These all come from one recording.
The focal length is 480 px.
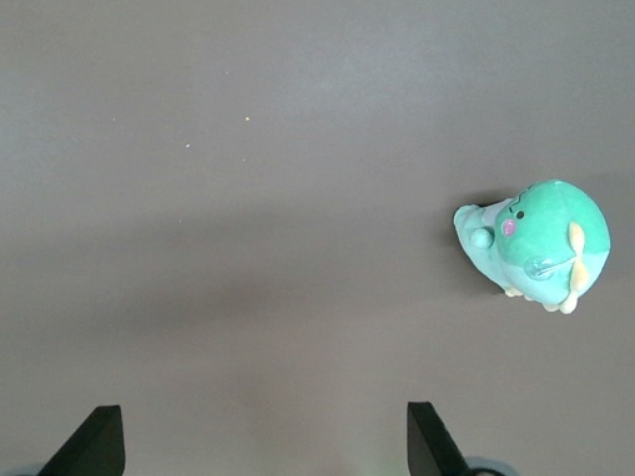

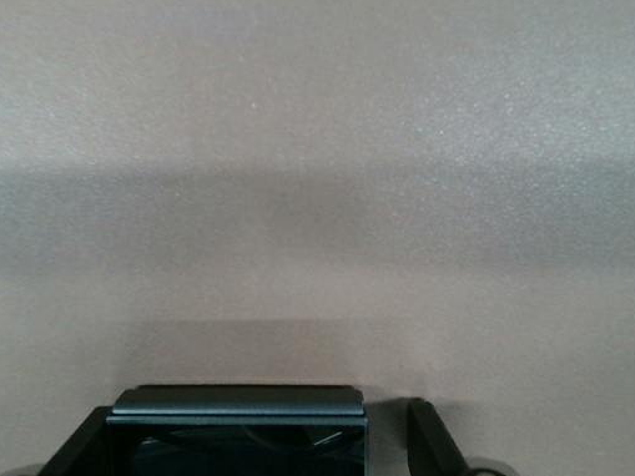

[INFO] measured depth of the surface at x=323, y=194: 135 millimeters
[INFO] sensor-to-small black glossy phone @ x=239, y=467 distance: 127 millimeters
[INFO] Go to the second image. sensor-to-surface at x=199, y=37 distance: 129 millimeters
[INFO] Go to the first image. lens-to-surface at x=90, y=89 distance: 584 millimeters
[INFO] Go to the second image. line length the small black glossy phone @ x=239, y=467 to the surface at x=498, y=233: 95 millimeters
